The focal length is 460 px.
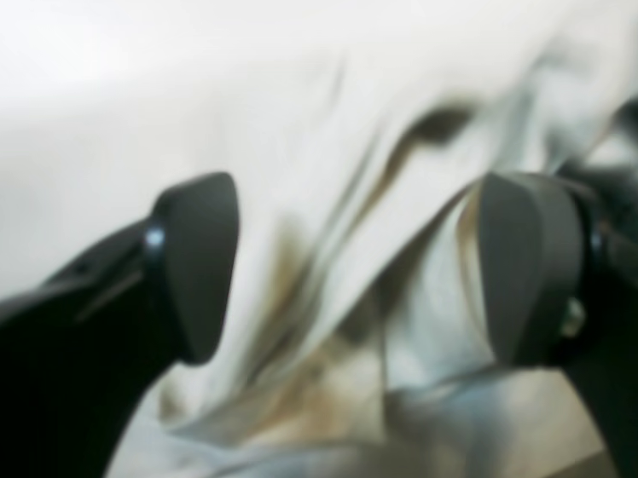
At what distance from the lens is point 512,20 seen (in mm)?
185

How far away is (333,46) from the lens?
18.2 centimetres

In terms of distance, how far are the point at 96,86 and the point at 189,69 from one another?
34mm

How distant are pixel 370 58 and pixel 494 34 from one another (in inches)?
2.13

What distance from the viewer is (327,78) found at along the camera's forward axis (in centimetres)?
18.3

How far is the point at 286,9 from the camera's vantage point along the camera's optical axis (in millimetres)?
180

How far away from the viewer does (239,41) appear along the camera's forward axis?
0.593 feet

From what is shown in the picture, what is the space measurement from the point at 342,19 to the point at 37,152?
124 mm

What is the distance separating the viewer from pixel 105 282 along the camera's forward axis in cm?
7.6

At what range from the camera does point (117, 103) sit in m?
0.180

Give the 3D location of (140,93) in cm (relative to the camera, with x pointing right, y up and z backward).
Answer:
(-6.6, 5.5, -18.0)

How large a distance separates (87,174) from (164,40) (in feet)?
0.189

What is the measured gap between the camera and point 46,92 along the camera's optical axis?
0.179 m

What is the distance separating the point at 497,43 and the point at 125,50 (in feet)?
0.480

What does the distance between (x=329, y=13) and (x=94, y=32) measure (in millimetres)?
87

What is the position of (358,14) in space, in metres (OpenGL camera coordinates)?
(0.016, 0.090, -0.182)

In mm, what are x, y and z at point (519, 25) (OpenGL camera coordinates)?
(85, 90, -185)

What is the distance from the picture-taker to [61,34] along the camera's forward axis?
175mm
